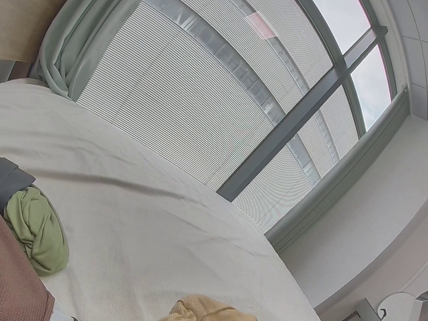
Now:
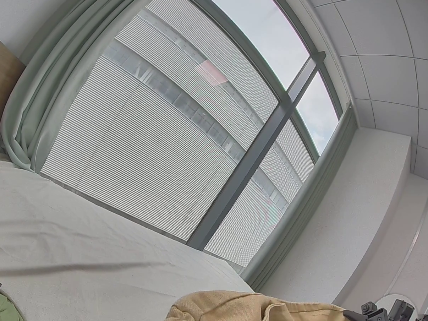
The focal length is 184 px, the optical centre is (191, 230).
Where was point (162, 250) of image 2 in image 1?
[194, 190]
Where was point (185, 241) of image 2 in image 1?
[215, 191]
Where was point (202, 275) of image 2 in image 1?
[230, 221]
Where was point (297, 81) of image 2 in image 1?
[355, 49]
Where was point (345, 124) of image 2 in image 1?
[397, 107]
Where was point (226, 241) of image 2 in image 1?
[252, 201]
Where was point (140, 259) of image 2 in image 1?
[174, 192]
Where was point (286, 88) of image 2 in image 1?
[343, 53]
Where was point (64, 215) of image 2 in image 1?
[101, 138]
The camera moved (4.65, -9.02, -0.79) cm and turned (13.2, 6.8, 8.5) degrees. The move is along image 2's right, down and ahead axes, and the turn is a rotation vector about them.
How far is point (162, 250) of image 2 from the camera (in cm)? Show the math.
In image 1: (194, 190)
Lens distortion: small
Without the rotation = (194, 190) rotated by (-13.2, -6.8, -8.5) degrees = (170, 234)
Shift in y = 234 − 250 = -16 px
Pixels from centre = 234 − 230 = 4 px
Depth = (focal length × move down − pixels from centre × move ahead) ÷ shift = (184 × (-9.02) − 4 × (-0.79)) ÷ (-16) = (-1659.68 − (-3.16)) ÷ (-16) = -1656.52 ÷ (-16) = 103.5 cm
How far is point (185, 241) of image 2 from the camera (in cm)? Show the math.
In image 1: (215, 191)
Lens distortion: small
Without the rotation = (215, 191) rotated by (-13.2, -6.8, -8.5) degrees = (190, 233)
Shift in y = 233 − 241 = -8 px, too small to triangulate
Estimated depth ≈ 161.9 cm
